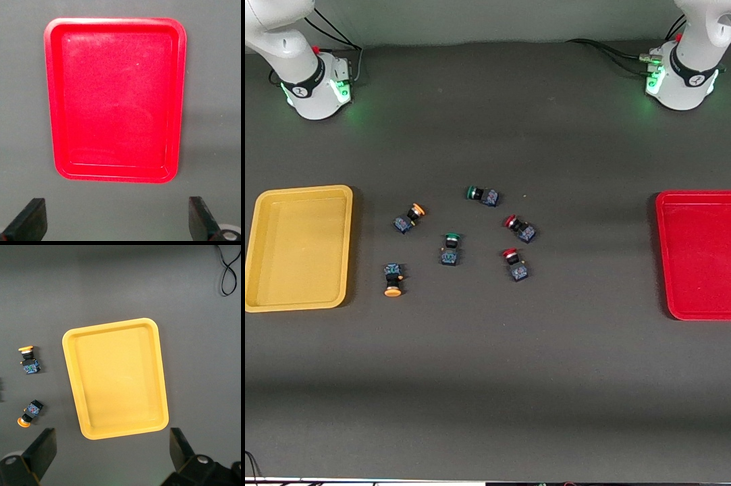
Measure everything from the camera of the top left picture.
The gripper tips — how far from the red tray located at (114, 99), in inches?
14.2
